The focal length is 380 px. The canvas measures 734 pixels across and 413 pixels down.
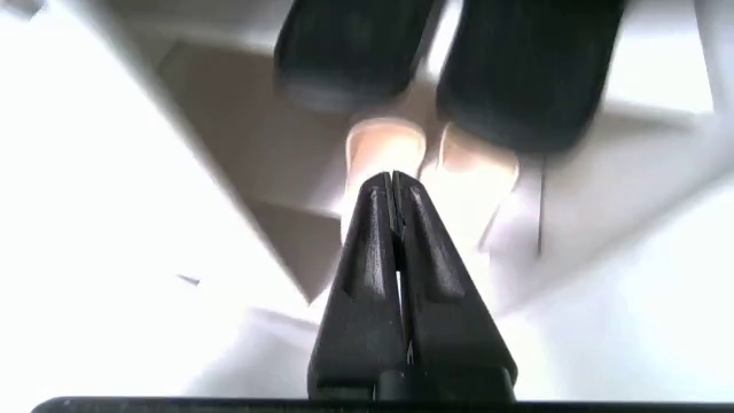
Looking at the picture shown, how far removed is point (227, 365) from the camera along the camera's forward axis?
0.689 m

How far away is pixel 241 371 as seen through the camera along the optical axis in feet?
2.252

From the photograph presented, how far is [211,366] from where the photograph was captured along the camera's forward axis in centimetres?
69.1

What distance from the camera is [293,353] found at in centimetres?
69.2

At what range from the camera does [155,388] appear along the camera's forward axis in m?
0.678

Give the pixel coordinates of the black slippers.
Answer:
[528, 69]

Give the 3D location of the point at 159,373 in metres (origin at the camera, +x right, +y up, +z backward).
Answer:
(-0.379, -0.314, -0.692)

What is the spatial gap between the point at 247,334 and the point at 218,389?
10.4cm

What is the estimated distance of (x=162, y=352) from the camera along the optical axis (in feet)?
2.310

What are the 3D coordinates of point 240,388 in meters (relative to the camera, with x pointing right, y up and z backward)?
(-0.223, -0.332, -0.674)

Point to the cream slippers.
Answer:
[476, 166]

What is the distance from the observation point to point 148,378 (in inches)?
27.15

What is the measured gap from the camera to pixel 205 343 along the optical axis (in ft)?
2.323

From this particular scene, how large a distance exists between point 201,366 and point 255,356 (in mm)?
102
